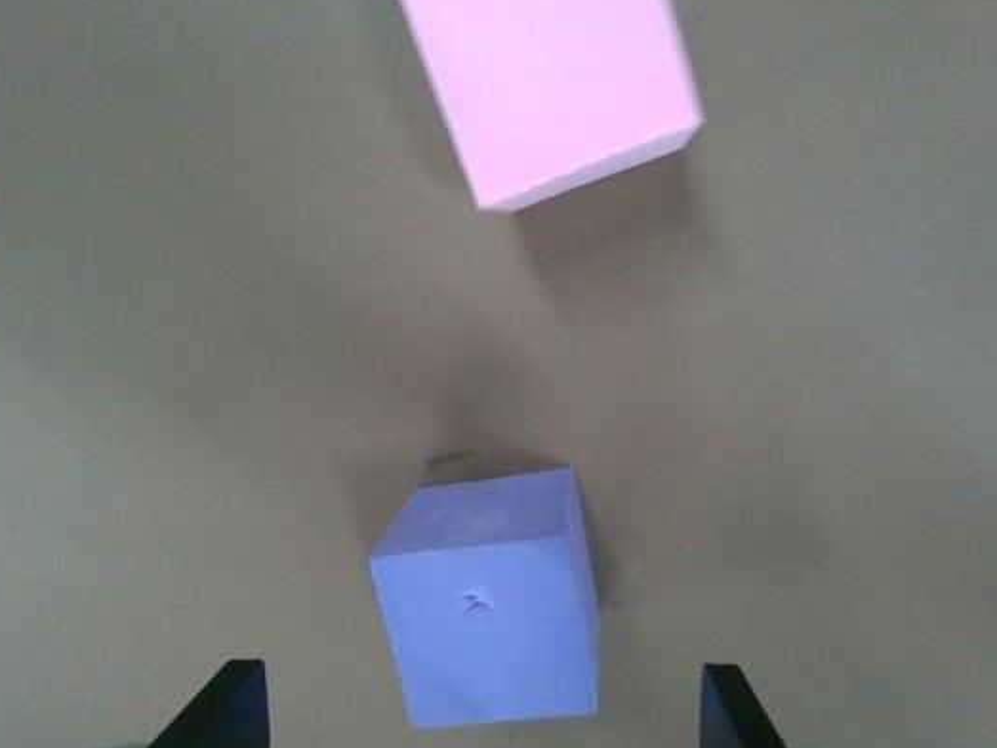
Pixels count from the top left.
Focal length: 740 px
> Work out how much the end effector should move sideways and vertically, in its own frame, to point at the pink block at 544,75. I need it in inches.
Right by 0.5 in; up by 5.7 in
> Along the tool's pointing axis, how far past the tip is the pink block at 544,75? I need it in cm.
2.7 cm
